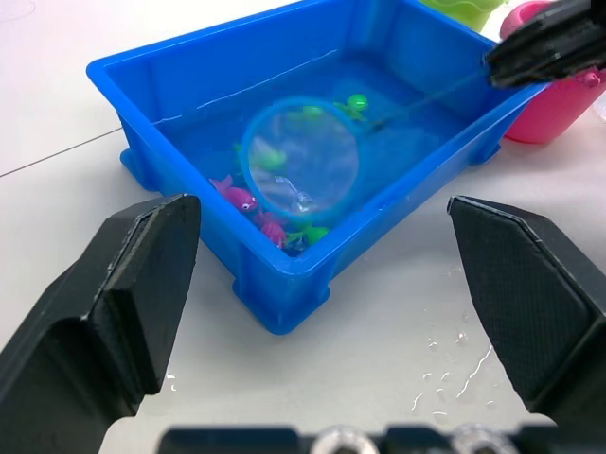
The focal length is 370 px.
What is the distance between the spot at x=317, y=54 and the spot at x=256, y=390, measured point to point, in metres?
I'd say 0.302 metres.
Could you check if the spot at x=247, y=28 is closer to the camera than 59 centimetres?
yes
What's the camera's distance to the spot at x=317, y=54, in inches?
14.1 inches.
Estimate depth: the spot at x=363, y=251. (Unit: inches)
Looks like 10.1 inches.
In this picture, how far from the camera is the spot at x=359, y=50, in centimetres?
It's about 38.3 centimetres away.
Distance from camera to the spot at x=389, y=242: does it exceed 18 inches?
no
